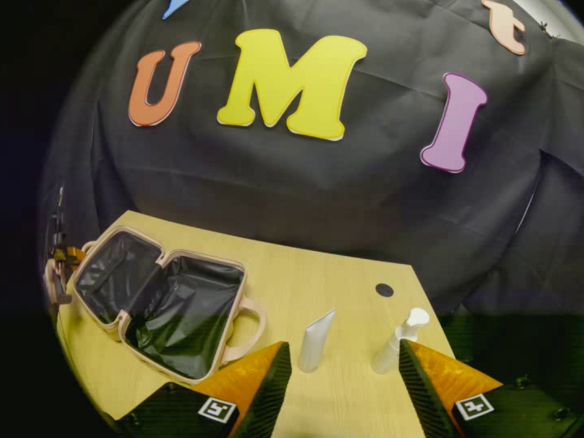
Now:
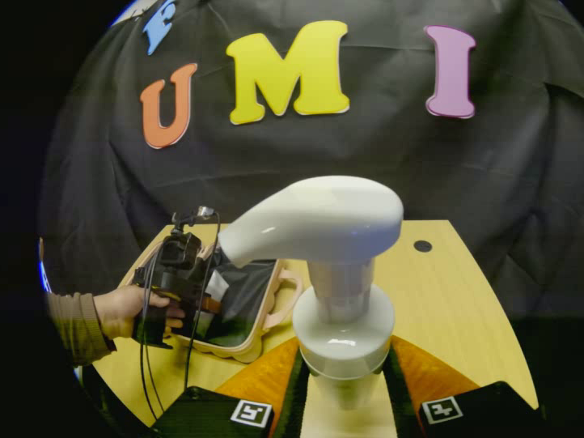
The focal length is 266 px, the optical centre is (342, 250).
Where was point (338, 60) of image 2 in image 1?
[346, 84]
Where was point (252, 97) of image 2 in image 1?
[246, 99]
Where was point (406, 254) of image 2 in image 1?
[367, 296]
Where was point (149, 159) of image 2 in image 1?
[126, 135]
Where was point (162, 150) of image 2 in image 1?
[141, 129]
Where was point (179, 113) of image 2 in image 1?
[168, 94]
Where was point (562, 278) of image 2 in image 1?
[510, 335]
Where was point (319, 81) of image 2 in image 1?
[320, 101]
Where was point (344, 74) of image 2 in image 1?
[348, 100]
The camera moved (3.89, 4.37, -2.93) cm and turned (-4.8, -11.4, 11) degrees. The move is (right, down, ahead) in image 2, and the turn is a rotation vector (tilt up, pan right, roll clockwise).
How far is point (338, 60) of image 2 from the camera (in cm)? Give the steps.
Same point in image 1: (346, 84)
Lens distortion: too large to triangulate
Depth by eye: about 52.9 cm
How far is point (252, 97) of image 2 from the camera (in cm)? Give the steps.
Same point in image 1: (246, 99)
Lens distortion: too large to triangulate
Depth by eye: about 58.8 cm
